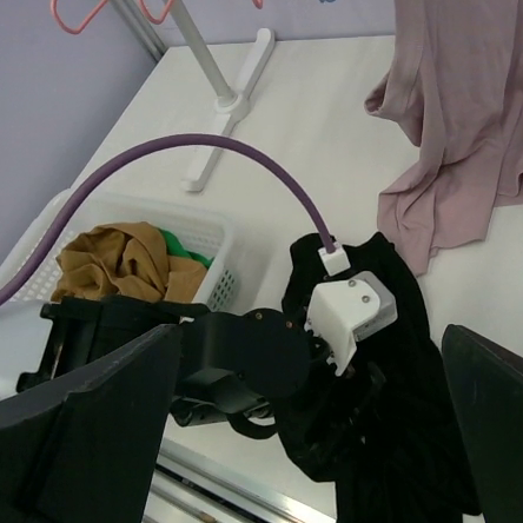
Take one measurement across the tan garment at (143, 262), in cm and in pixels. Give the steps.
Physical size ≈ 17.2 cm
Edge pixels: (58, 261), (199, 263)
Apparent size = sqrt((199 - 58)^2 + (263 - 261)^2) = 141 px
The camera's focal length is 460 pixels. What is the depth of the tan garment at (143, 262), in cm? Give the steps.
Distance = focal length * physical size / apparent size = 460 * 17.2 / 141 = 56.1 cm
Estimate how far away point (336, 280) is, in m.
0.359
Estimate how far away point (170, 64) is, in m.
0.957
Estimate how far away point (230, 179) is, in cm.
72.2
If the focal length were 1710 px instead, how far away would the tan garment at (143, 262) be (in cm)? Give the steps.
Distance = focal length * physical size / apparent size = 1710 * 17.2 / 141 = 208.6 cm
